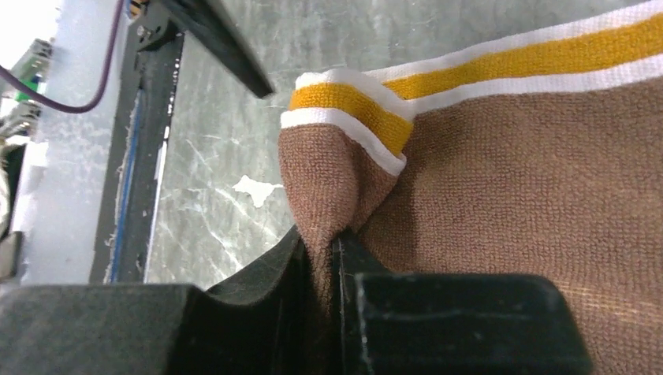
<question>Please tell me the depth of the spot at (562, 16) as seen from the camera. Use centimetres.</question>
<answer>Close to 12.2 cm.</answer>
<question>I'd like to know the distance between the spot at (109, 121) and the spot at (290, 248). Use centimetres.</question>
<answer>About 37.8 cm.</answer>
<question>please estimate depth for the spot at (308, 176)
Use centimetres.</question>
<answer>The spot at (308, 176) sits about 11.8 cm away.</answer>
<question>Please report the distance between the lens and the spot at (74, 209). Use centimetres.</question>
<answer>I'd say 41.7 cm.</answer>
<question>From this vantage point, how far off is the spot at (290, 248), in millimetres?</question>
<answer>About 106 mm from the camera.</answer>
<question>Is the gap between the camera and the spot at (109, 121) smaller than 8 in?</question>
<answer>no</answer>
